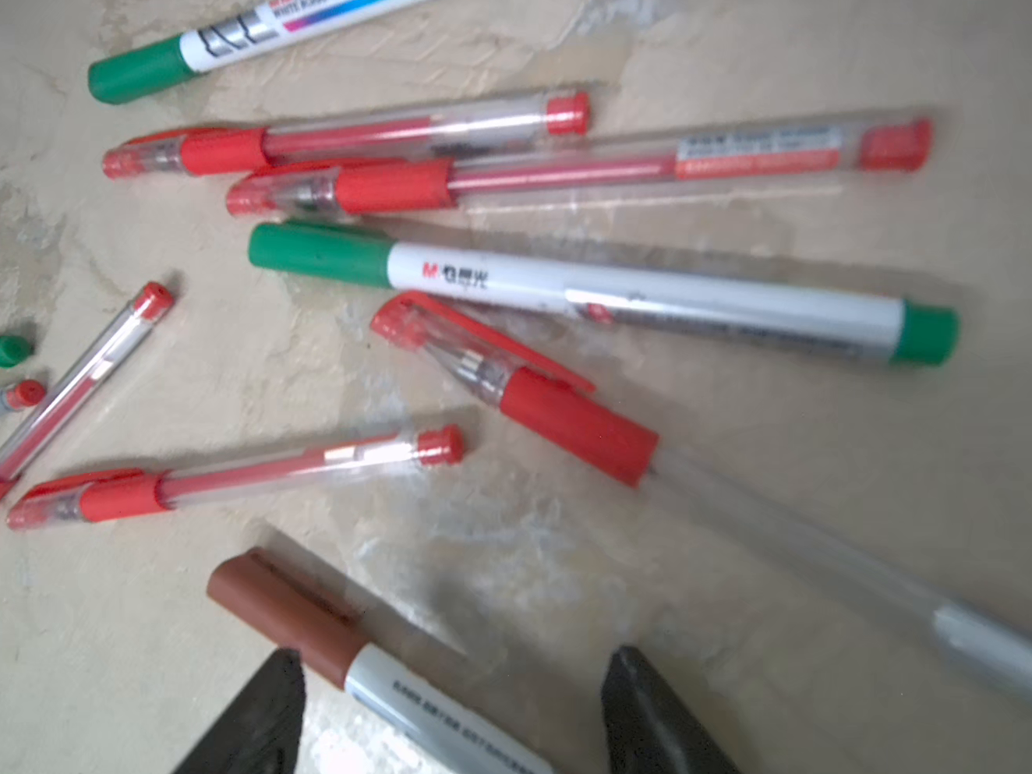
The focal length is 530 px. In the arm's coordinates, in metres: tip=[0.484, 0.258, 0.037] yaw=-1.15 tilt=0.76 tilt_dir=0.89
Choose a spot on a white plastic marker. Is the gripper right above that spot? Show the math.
White plastic marker: at (446, 721)
Where the gripper would land: (480, 660)
Gap right in the image ≈ -0.005 m
Gap up in the image ≈ -0.010 m
Image right, in the arm's axes = (cos(yaw), sin(yaw)) = (cos(-1.15), sin(-1.15)) = (0.408, -0.913)
Image up, in the arm's axes = (-sin(yaw), cos(yaw)) = (0.913, 0.408)
Move = gap right × image right + gap up × image up = -0.005 × (0.408, -0.913) + (-0.010) × (0.913, 0.408) = (-0.011, 0.000) m
Target = tip + move = (0.484, 0.258) + (-0.011, 0.000) = (0.473, 0.258) m
Length of the move = √((-0.011)² + 0.000²) = 0.011 m
Lined up (within 0.02 m)? 0.011 < 0.02, so yes
